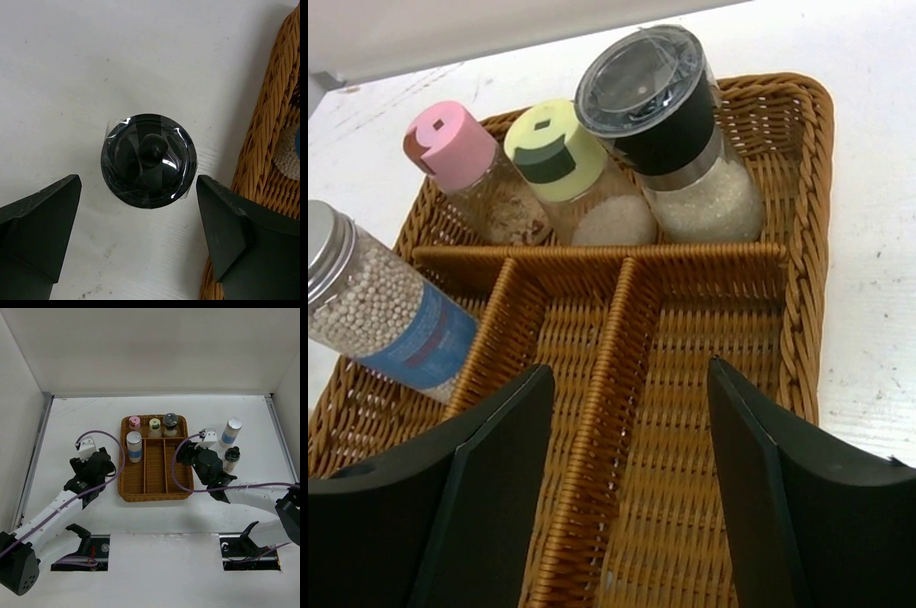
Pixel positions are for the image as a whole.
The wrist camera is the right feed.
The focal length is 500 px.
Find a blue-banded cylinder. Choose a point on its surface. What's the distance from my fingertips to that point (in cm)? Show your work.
Where the fingertips would meet: at (629, 372), depth ≈ 14.9 cm
Blue-banded cylinder: at (352, 304), depth ≈ 23.2 cm
Ahead = object depth - fingertip depth = 23.2 - 14.9 = 8.3 cm
Right of the fingertips ≈ -13.3 cm
Down from the fingertips ≈ -2.1 cm
Total distance = sqrt(ahead^2 + right^2 + down^2) = sqrt(8.3^2 + (-13.3)^2 + (-2.1)^2) = 15.8 cm
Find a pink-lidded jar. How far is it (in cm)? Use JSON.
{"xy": [451, 146], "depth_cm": 29.7}
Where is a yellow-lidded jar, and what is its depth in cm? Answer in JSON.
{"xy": [555, 148], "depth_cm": 25.5}
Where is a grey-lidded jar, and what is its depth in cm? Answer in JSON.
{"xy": [650, 89], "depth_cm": 21.2}
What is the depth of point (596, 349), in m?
0.320
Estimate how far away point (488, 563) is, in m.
0.092
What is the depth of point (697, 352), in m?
0.294
